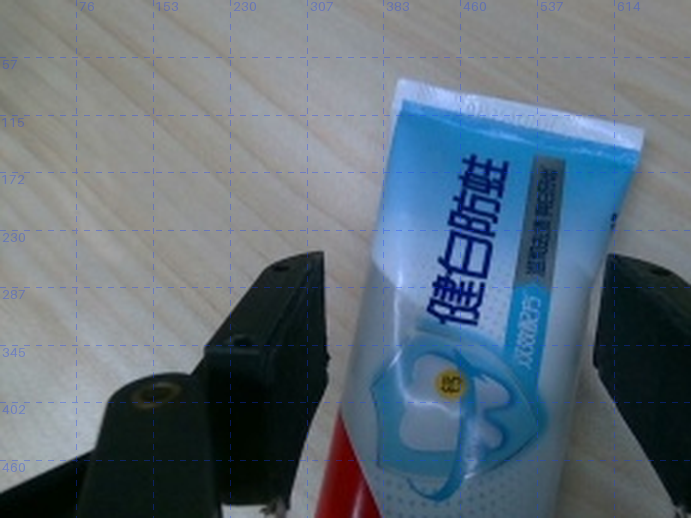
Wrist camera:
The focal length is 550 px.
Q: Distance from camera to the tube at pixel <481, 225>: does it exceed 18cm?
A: no
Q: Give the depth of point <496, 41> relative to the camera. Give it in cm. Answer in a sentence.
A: It's roughly 14.1cm from the lens.
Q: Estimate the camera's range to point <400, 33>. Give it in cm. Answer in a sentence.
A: The depth is 14.7cm.
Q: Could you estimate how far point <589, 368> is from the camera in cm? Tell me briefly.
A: Around 11.3cm.
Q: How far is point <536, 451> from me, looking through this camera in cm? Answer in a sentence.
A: I'd say 9.5cm.
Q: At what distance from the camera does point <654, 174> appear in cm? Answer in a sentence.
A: It's 12.4cm away.
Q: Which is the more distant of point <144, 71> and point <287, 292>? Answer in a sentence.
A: Point <144, 71> lies farther out.
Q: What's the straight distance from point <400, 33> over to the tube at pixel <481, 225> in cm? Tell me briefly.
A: Straight line: 6.6cm.
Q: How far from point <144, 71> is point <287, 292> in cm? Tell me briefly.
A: Around 10.6cm.
